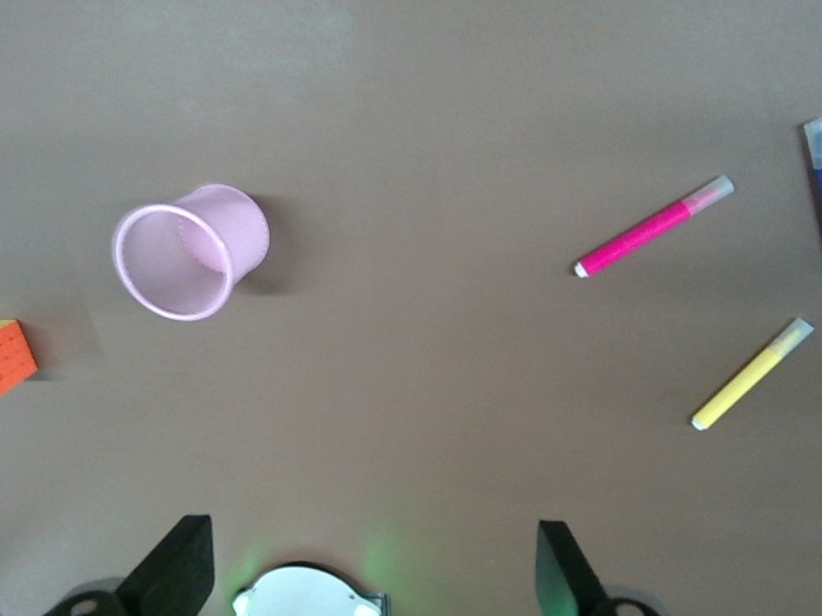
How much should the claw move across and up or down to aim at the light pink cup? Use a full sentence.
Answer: Aiming the tool tip at the light pink cup without moving forward requires 19.2 cm to the left and 11.8 cm up.
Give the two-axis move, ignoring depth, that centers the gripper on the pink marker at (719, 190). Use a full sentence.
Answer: The horizontal and vertical correction to target the pink marker is 25.5 cm to the right and 16.1 cm up.
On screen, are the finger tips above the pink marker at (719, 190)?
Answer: No.
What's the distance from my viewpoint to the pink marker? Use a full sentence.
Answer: Seen from the camera, the pink marker lies at a depth of 43.1 cm.
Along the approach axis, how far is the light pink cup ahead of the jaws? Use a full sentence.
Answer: For the fingertips to be even with the light pink cup, the arm must advance 33.5 cm.
